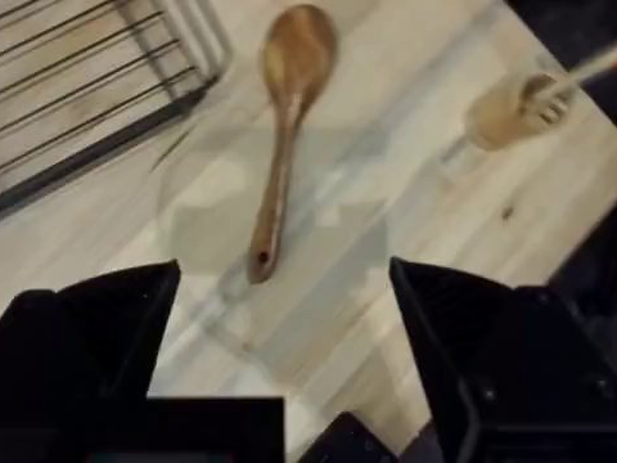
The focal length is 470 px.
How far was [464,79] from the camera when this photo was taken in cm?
47.2

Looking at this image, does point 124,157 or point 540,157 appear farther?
point 540,157

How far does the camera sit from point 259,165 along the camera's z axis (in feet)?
1.396

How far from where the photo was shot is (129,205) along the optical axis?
400 mm

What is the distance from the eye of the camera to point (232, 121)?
42.1 centimetres

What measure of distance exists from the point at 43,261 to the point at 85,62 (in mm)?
176

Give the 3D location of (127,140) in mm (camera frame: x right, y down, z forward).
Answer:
(-156, -78, 394)

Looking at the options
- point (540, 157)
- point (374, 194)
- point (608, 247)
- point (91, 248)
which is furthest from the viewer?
point (608, 247)

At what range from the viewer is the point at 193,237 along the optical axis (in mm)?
411

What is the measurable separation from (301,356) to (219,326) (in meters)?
0.080

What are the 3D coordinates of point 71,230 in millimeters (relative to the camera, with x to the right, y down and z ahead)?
(-203, 0, 389)

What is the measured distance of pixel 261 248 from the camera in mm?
411

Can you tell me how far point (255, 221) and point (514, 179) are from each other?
0.262 meters

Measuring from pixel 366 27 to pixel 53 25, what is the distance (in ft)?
0.929

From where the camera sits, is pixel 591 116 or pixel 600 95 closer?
pixel 591 116

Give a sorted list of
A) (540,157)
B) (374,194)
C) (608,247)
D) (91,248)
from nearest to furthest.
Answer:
1. (91,248)
2. (374,194)
3. (540,157)
4. (608,247)

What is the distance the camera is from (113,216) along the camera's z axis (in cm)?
39.7

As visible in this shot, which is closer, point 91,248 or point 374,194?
point 91,248

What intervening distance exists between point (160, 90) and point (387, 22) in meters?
0.226

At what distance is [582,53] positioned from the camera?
1.468 metres

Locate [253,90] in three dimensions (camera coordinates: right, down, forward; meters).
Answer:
(-0.050, -0.129, 0.426)

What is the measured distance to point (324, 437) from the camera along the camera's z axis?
16.69 inches

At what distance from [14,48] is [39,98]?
46 millimetres
